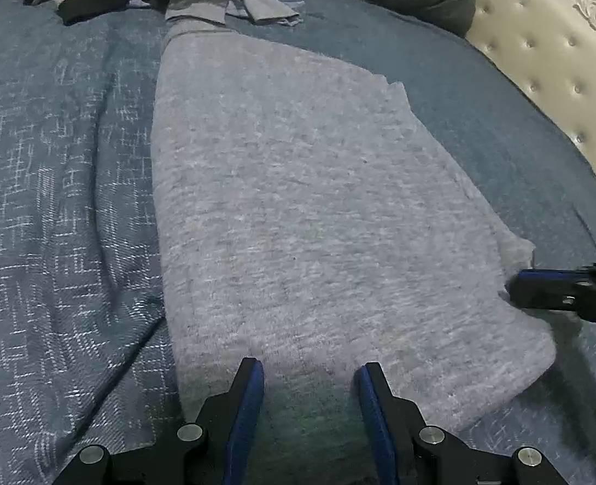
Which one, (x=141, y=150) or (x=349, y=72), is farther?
(x=349, y=72)

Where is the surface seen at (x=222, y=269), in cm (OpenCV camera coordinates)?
(-3.1, 1.0, 13.4)

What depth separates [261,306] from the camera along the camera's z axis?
0.427 ft

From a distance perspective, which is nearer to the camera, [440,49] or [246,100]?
[246,100]

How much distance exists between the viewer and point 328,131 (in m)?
0.215

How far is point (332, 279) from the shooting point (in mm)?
150

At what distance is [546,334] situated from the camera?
16.7cm

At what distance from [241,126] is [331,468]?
175 millimetres

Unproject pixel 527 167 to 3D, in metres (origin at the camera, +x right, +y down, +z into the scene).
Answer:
(0.353, -0.127, 0.427)

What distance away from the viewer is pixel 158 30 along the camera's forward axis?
292 mm

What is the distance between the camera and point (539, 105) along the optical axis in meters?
0.680

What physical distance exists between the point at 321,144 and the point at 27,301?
182 millimetres

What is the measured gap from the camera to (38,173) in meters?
0.150

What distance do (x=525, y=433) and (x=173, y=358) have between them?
225 millimetres

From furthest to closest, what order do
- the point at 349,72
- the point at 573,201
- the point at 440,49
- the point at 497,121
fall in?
the point at 440,49 > the point at 497,121 > the point at 573,201 > the point at 349,72

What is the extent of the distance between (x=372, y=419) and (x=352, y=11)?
742mm

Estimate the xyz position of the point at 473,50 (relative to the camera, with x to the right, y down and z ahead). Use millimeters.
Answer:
(494, -572, 766)

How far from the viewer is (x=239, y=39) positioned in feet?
0.772

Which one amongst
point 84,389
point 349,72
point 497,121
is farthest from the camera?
point 497,121

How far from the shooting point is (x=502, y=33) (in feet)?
2.305

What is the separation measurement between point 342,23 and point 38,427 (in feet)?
2.110

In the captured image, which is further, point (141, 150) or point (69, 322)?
point (141, 150)

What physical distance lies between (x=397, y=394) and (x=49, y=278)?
160mm
